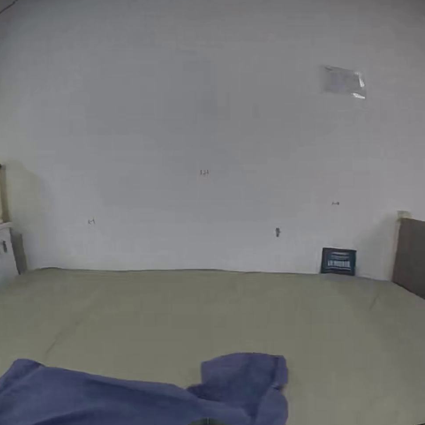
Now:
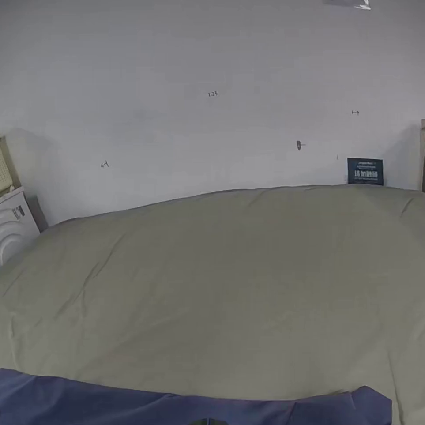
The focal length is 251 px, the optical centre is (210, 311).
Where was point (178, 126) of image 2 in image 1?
[167, 198]
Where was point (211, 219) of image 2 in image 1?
[183, 300]
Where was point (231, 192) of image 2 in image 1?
[208, 271]
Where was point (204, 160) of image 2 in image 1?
[186, 236]
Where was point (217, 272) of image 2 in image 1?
[181, 361]
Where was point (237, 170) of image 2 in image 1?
[216, 250]
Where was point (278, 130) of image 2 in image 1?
[260, 216]
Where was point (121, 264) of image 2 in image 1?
[89, 334]
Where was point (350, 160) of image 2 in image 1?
[325, 250]
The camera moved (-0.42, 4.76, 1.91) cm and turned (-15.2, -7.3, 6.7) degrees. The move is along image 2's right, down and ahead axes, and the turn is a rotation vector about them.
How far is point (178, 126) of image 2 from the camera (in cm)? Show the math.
In image 1: (167, 198)
Lens distortion: too large to triangulate
Depth ≈ 94.2 cm
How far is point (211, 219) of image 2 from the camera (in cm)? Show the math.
In image 1: (183, 300)
Lens distortion: too large to triangulate
Depth ≈ 75.6 cm
